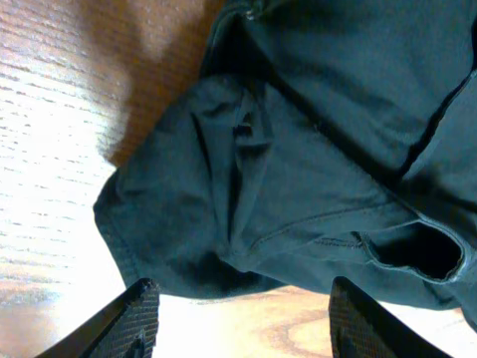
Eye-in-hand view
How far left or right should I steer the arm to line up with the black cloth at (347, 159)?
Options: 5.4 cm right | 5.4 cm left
5.4 cm right
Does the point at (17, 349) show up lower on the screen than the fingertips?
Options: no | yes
yes
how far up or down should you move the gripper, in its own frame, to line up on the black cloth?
1.1 cm up
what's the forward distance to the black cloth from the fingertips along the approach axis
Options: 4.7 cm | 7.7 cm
7.7 cm
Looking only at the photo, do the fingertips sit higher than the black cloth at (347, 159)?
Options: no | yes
no
